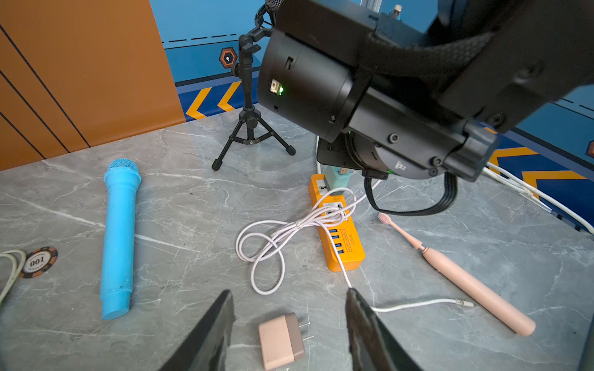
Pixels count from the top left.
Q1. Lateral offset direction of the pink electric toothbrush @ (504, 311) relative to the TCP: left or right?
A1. right

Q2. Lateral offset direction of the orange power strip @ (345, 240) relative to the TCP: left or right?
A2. right

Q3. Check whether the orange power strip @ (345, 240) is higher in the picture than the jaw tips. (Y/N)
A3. Y

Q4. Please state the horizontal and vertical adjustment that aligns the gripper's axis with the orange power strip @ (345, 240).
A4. 0.081 m to the right; 0.125 m down

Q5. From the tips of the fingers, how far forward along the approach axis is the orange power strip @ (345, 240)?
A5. about 0.177 m

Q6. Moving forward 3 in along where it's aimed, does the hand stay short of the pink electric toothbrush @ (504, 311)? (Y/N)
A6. Y

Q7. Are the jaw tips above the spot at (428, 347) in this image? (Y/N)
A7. Y

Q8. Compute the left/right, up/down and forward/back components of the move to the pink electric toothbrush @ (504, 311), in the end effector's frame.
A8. 0.284 m to the right; 0.180 m down; 0.111 m forward

